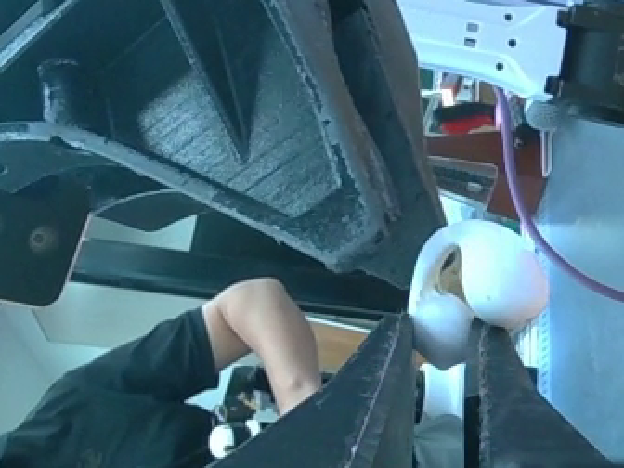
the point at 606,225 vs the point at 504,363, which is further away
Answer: point at 606,225
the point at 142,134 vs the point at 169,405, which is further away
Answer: point at 169,405
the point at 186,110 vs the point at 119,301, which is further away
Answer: point at 119,301
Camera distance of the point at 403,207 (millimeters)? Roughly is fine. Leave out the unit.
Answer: 154
